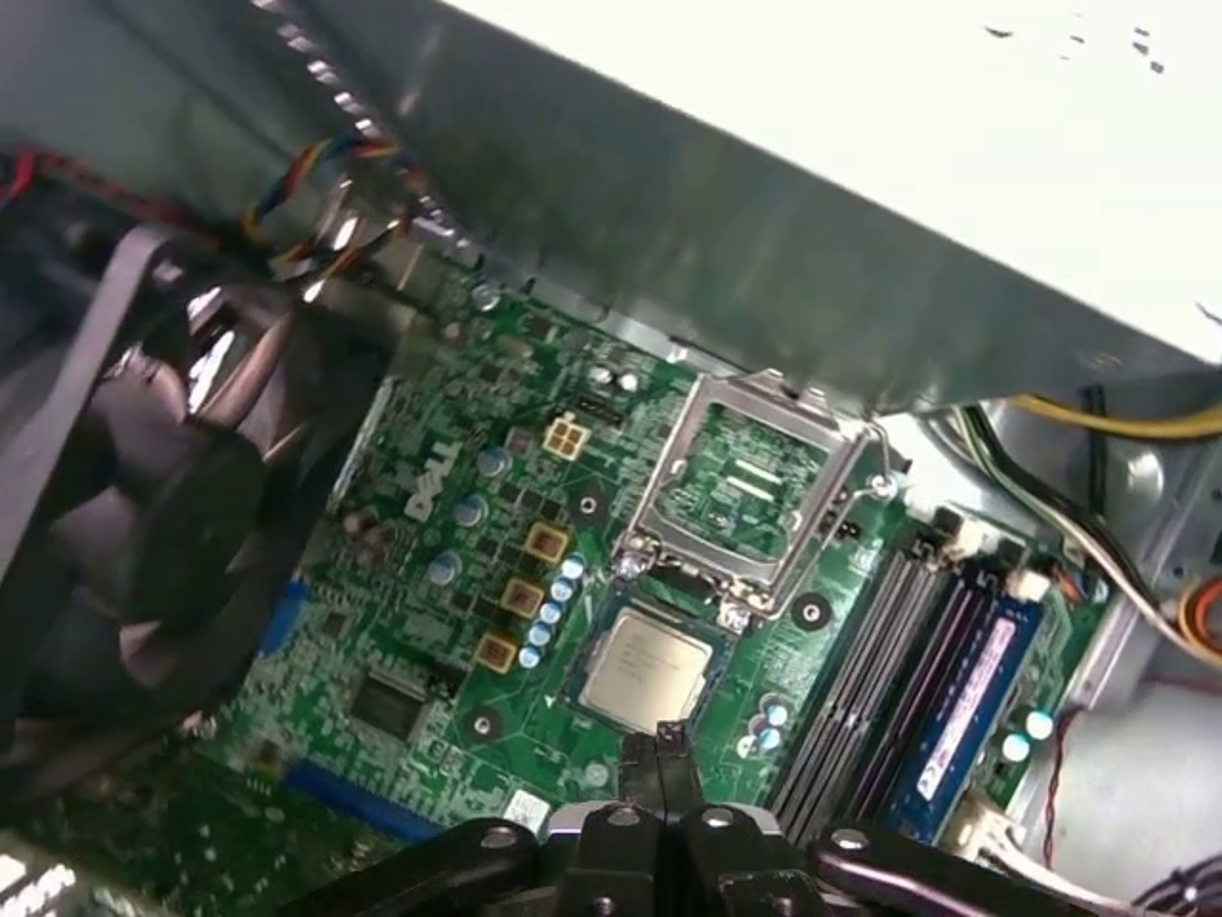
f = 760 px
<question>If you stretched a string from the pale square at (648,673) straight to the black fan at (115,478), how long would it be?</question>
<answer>The segment joining the pale square at (648,673) and the black fan at (115,478) has a length of 152 mm.</answer>
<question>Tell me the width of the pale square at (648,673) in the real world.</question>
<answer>To fit around the pale square at (648,673), the fingers should spread 34 mm.</answer>
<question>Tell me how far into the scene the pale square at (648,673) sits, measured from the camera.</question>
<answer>From the lens, the pale square at (648,673) is about 226 mm away.</answer>
